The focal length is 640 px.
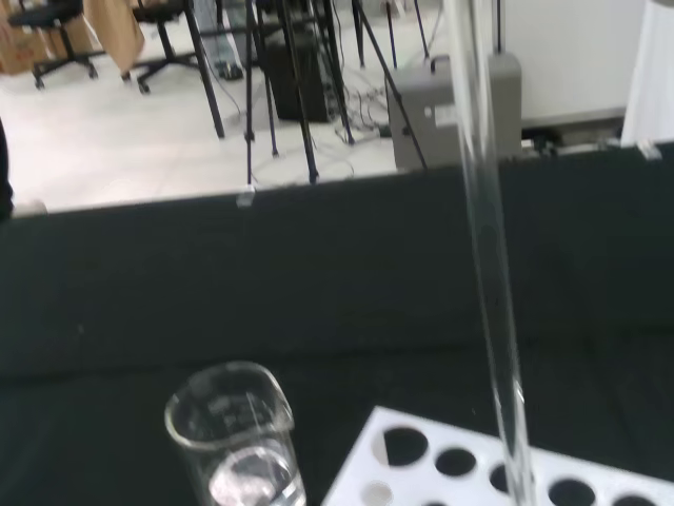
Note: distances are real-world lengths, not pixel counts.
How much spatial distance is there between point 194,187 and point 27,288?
6.789ft

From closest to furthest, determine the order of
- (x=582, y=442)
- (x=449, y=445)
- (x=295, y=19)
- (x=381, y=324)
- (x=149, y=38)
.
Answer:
(x=449, y=445)
(x=582, y=442)
(x=381, y=324)
(x=295, y=19)
(x=149, y=38)

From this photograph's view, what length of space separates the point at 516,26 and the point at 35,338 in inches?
82.32

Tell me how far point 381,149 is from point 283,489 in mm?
2484

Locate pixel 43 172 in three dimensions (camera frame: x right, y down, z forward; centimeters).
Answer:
(-145.7, -40.2, 319.1)

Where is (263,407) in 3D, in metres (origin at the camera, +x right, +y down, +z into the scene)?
(-0.049, 0.099, 0.415)

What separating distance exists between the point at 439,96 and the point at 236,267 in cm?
168.9

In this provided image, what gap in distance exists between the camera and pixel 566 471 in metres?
0.319

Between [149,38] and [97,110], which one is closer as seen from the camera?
[97,110]

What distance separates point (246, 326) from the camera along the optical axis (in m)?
0.607

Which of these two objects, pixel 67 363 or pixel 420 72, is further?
pixel 420 72

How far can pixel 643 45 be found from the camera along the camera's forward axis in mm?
1523

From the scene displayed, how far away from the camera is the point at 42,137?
144.19 inches

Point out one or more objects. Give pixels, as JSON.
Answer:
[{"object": "rod", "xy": [489, 242]}]

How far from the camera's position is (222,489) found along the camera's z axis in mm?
384

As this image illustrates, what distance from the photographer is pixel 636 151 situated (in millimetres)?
786

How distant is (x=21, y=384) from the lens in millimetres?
586

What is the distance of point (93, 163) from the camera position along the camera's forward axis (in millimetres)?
3178
